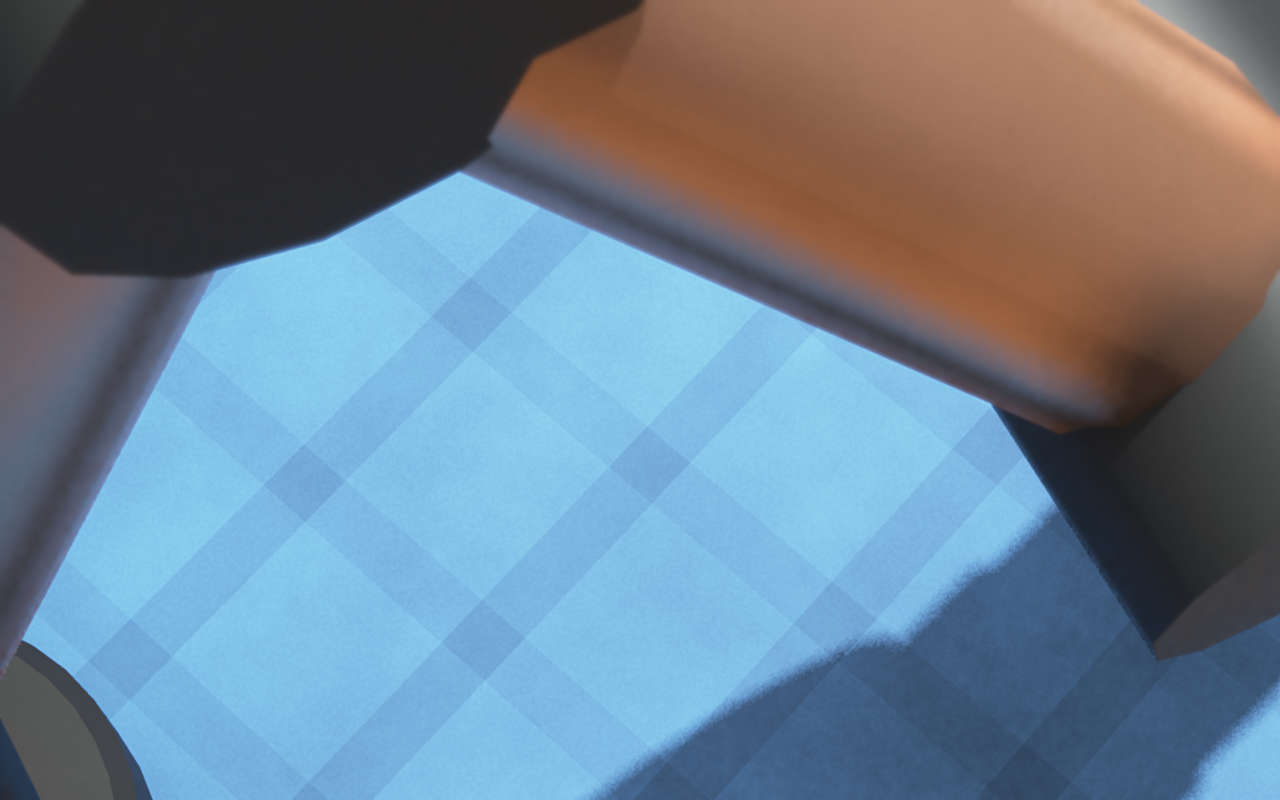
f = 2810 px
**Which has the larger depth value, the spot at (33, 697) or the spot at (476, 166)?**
the spot at (33, 697)

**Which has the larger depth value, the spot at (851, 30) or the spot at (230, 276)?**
the spot at (230, 276)

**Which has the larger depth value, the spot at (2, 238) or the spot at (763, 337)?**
the spot at (763, 337)

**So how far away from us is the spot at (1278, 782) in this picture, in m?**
about 0.585 metres

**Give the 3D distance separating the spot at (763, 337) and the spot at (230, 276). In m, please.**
about 0.120 metres

